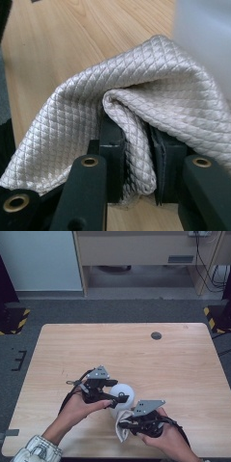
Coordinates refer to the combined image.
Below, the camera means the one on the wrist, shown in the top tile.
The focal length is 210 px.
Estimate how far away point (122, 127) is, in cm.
8.6
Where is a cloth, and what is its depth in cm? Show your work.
Location: (153, 111)
Endpoints: (129, 50), (133, 196)
Apparent size = sqrt((133 - 129)**2 + (196 - 50)**2) = 146 px
Physical size ~ 5.8 cm
Distance from the camera = focal length * physical size / apparent size = 210 * 5.8 / 146 = 8.3 cm
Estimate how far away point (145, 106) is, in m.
0.08
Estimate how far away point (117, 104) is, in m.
0.09
